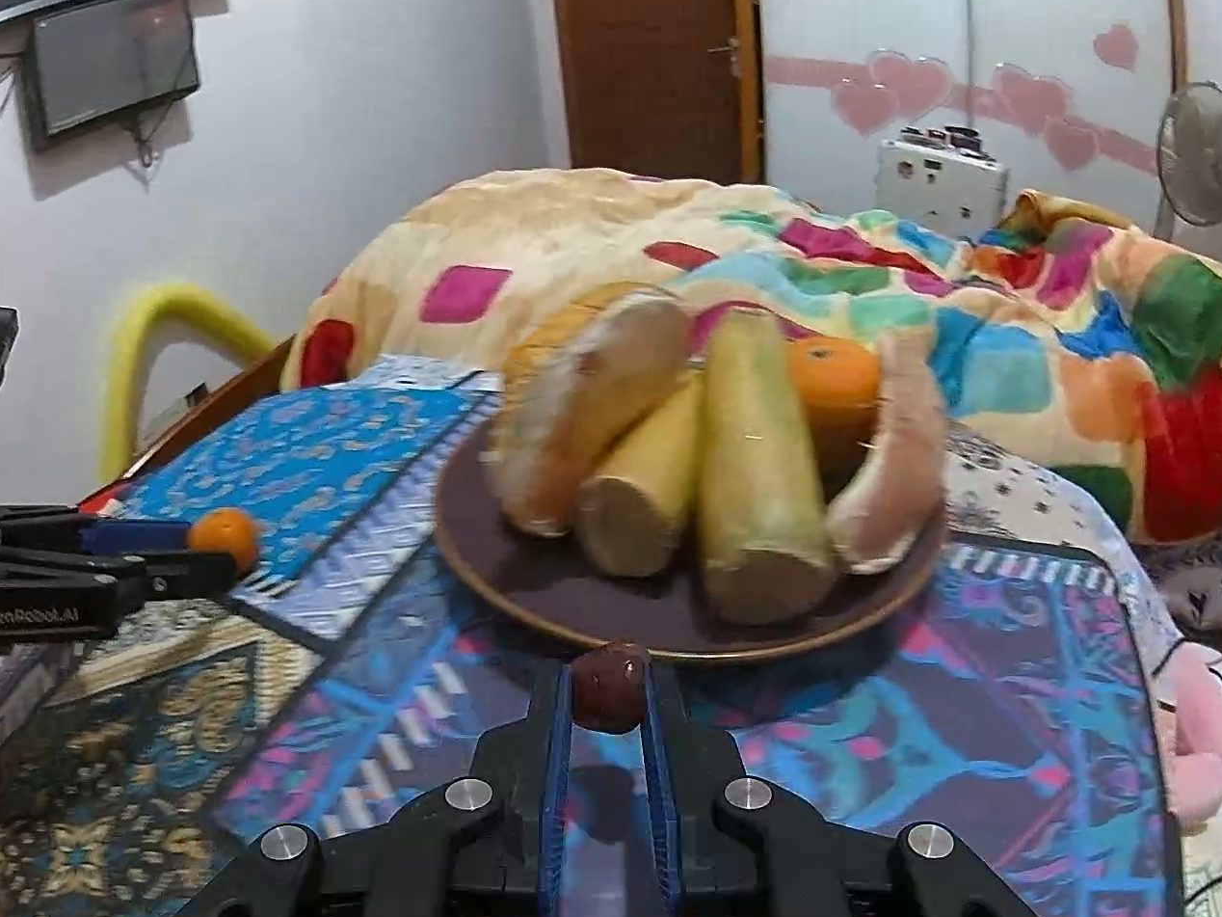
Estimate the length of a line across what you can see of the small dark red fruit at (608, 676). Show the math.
Physical size ≈ 1.8 cm
Edges: (608, 646), (608, 733)
Size in pixels = 733 - 646 = 87 px
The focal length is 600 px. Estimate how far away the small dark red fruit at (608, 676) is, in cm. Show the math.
Depth = focal length * physical size / size in pixels = 600 * 1.8 / 87 = 12.4 cm
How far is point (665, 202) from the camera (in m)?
0.81
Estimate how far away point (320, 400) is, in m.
0.35
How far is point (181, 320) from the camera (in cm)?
102.3
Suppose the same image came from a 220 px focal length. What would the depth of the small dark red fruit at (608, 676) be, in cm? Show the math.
Depth = focal length * physical size / size in pixels = 220 * 1.8 / 87 = 4.6 cm
